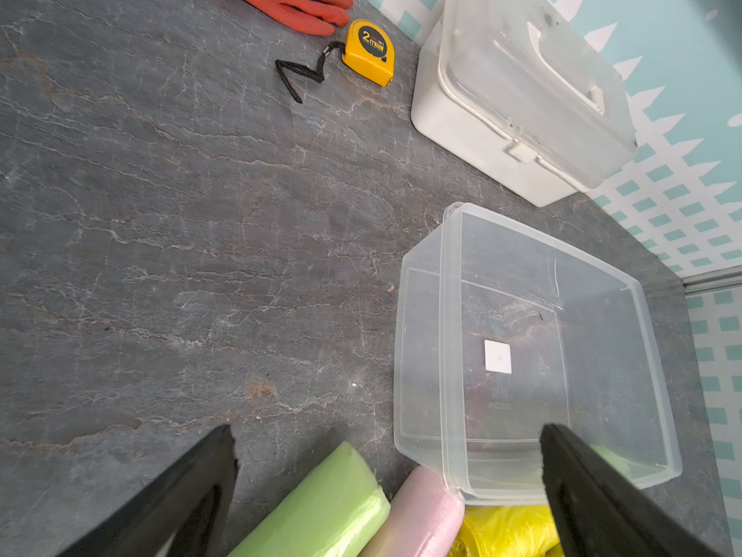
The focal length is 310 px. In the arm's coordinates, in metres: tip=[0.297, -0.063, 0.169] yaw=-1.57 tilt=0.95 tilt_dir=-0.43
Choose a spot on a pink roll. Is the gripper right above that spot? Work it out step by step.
Pink roll: at (418, 530)
Going straight down, the gripper lands at: (273, 419)
Offset right in the image ≈ 0.098 m
Offset up in the image ≈ -0.068 m
Image right, in the arm's axes = (cos(yaw), sin(yaw)) = (cos(-1.57), sin(-1.57)) = (0.001, -1.000)
Image up, in the arm's axes = (-sin(yaw), cos(yaw)) = (1.000, 0.001)
Move = offset right × image right + offset up × image up = 0.098 × (0.001, -1.000) + (-0.068) × (1.000, 0.001) = (-0.068, -0.098) m
Target = tip + move = (0.297, -0.063) + (-0.068, -0.098) = (0.229, -0.161) m
Length of the move = √((-0.068)² + (-0.098)²) = 0.119 m
Lined up (within 0.02 m)? 0.119 ≥ 0.02, so no
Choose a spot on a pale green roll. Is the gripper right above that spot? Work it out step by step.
Pale green roll: at (326, 521)
Going straight down, the gripper lands at: (273, 419)
Offset right in the image ≈ 0.031 m
Offset up in the image ≈ -0.054 m
Image right, in the arm's axes = (cos(yaw), sin(yaw)) = (cos(-1.57), sin(-1.57)) = (0.001, -1.000)
Image up, in the arm's axes = (-sin(yaw), cos(yaw)) = (1.000, 0.001)
Move = offset right × image right + offset up × image up = 0.031 × (0.001, -1.000) + (-0.054) × (1.000, 0.001) = (-0.054, -0.031) m
Target = tip + move = (0.297, -0.063) + (-0.054, -0.031) = (0.243, -0.094) m
Length of the move = √((-0.054)² + (-0.031)²) = 0.062 m
Lined up (within 0.02 m)? 0.062 ≥ 0.02, so no
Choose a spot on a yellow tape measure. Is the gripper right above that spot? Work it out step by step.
Yellow tape measure: at (369, 55)
Going straight down, the gripper lands at: (273, 419)
Offset right in the image ≈ 0.053 m
Offset up in the image ≈ 0.339 m
Image right, in the arm's axes = (cos(yaw), sin(yaw)) = (cos(-1.57), sin(-1.57)) = (0.001, -1.000)
Image up, in the arm's axes = (-sin(yaw), cos(yaw)) = (1.000, 0.001)
Move = offset right × image right + offset up × image up = 0.053 × (0.001, -1.000) + 0.339 × (1.000, 0.001) = (0.339, -0.053) m
Target = tip + move = (0.297, -0.063) + (0.339, -0.053) = (0.636, -0.116) m
Length of the move = √(0.339² + (-0.053)²) = 0.343 m
Lined up (within 0.02 m)? 0.343 ≥ 0.02, so no
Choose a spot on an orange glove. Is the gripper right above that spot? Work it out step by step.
Orange glove: at (310, 24)
Going straight down, the gripper lands at: (273, 419)
Offset right in the image ≈ -0.009 m (as if seen from straight overhead; perspective puts the point's pixel right of the landing spot)
Offset up in the image ≈ 0.359 m
Image right, in the arm's axes = (cos(yaw), sin(yaw)) = (cos(-1.57), sin(-1.57)) = (0.001, -1.000)
Image up, in the arm's axes = (-sin(yaw), cos(yaw)) = (1.000, 0.001)
Move = offset right × image right + offset up × image up = -0.009 × (0.001, -1.000) + 0.359 × (1.000, 0.001) = (0.359, 0.009) m
Target = tip + move = (0.297, -0.063) + (0.359, 0.009) = (0.656, -0.054) m
Length of the move = √(0.359² + 0.009²) = 0.359 m
Lined up (within 0.02 m)? 0.359 ≥ 0.02, so no
